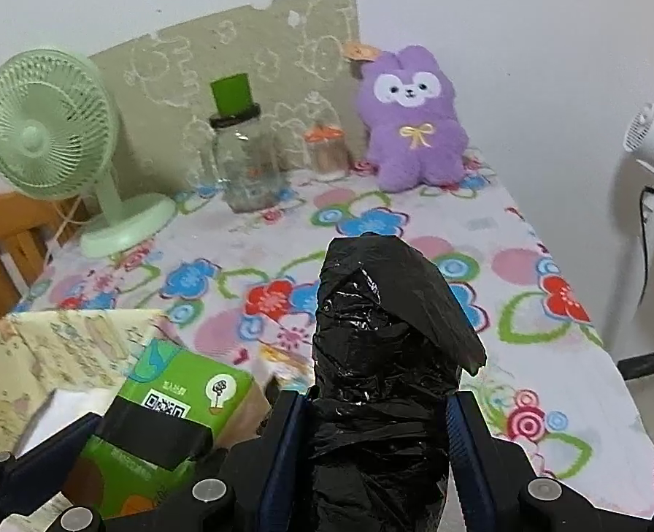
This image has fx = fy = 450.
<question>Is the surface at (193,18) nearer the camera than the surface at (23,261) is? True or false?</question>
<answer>True.</answer>
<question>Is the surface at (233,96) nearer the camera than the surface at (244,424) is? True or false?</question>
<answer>False.</answer>
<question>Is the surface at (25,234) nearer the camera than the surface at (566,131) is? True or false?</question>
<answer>False.</answer>
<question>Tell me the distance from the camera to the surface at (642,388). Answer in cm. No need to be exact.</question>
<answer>Its depth is about 100 cm.</answer>
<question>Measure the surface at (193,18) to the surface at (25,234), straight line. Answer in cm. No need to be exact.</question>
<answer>I get 55 cm.</answer>
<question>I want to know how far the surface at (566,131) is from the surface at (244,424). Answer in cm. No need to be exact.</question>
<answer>About 75 cm, straight-line.</answer>
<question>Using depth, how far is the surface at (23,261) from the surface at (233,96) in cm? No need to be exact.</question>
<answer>My estimate is 63 cm.</answer>
